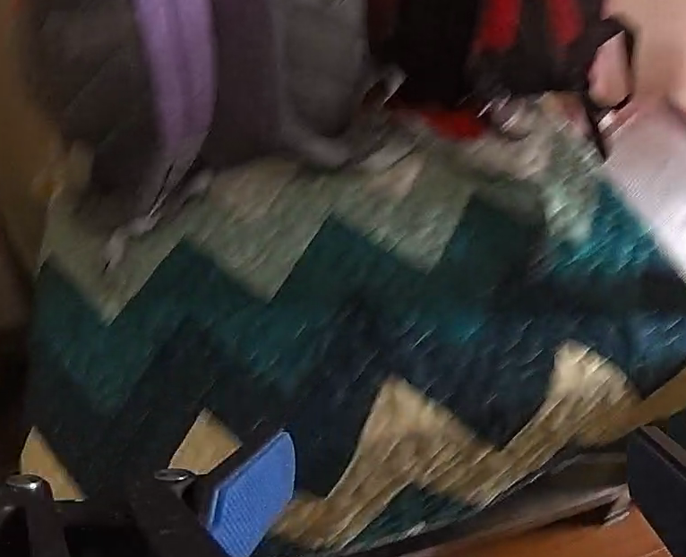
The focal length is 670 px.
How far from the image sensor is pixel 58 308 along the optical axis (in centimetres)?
61.3

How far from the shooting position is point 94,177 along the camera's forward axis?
0.651 m

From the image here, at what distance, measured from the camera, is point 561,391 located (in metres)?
0.508

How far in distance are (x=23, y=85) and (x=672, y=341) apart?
28.66 inches

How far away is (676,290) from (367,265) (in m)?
0.285

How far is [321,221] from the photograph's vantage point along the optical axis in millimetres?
667

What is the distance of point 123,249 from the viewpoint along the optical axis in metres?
0.656

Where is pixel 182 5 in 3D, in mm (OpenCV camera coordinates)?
(-139, -222, 513)

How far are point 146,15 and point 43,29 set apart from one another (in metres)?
0.132

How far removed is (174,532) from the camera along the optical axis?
83mm

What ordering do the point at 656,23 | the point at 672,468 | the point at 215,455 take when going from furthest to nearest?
the point at 656,23, the point at 215,455, the point at 672,468

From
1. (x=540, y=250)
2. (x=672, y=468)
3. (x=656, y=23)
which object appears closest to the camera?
(x=672, y=468)

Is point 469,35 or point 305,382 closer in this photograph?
point 305,382

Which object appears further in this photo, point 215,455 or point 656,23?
point 656,23

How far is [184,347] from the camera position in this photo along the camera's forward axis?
570mm

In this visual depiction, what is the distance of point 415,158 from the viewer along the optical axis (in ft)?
2.369

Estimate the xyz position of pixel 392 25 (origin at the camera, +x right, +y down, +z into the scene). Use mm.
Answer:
(48, -277, 700)

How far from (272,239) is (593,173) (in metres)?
0.346

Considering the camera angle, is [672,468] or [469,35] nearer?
[672,468]

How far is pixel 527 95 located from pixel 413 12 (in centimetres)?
17.3

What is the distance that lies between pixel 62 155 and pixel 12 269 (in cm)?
27.1

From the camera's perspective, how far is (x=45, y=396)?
54.0cm

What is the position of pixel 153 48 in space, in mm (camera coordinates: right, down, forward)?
(-160, -185, 513)
